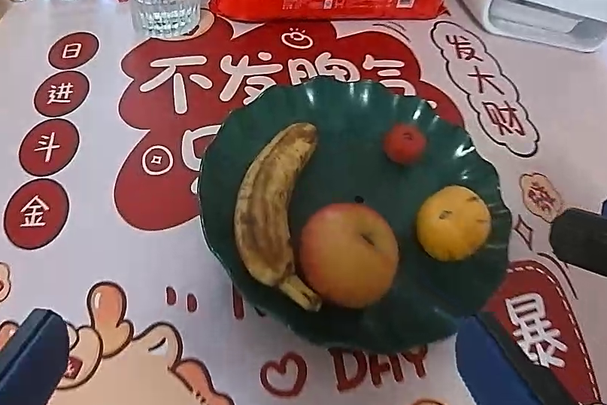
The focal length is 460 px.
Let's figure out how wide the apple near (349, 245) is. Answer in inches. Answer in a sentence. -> From the image, the width of the apple near (349, 245) is estimated at 2.4 inches.
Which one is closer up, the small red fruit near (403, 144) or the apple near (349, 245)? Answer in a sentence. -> The nearer to the camera, of the small red fruit near (403, 144) and the apple near (349, 245), is the apple.
